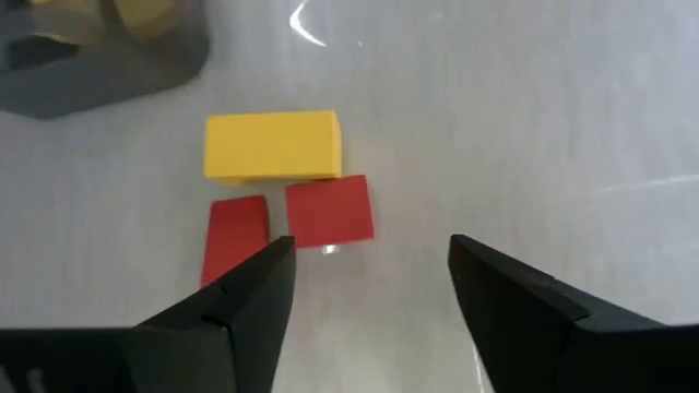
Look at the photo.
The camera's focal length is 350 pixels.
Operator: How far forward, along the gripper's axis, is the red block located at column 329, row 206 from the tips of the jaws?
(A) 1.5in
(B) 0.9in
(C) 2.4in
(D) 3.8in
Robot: (C) 2.4in
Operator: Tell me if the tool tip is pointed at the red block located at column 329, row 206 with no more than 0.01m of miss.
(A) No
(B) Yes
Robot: (A) No
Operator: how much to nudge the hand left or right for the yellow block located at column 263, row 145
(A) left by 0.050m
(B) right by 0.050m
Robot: (A) left by 0.050m
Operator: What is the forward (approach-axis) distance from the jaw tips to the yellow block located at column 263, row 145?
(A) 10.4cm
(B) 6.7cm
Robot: (B) 6.7cm
